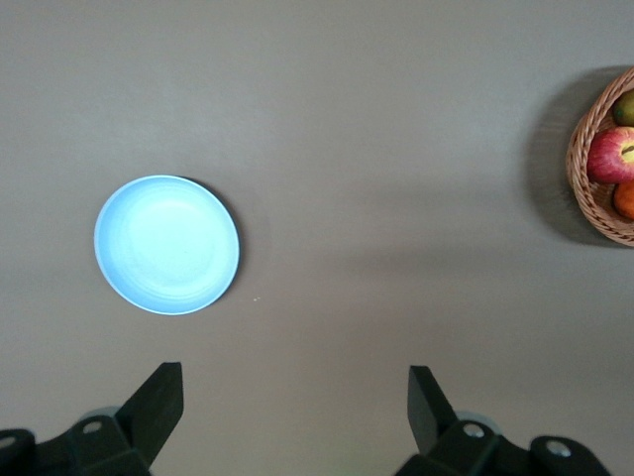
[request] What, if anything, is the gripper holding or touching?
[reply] The gripper does not appear to be holding or touching anything.
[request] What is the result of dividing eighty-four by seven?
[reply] Twelve.
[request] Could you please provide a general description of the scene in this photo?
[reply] The photo shows a plain grey surface with a round, light blue plate towards the left. A woven basket containing a red apple and other fruit is partly visible at the right edge. Two black gripper fingers extend into view from the bottom.
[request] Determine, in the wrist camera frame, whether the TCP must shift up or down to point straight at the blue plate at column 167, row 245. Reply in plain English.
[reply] From the wrist cam's viewpoint, getting the tool on the blue plate at column 167, row 245 means going up.
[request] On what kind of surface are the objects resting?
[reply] The objects are resting on a plain, smooth grey surface.
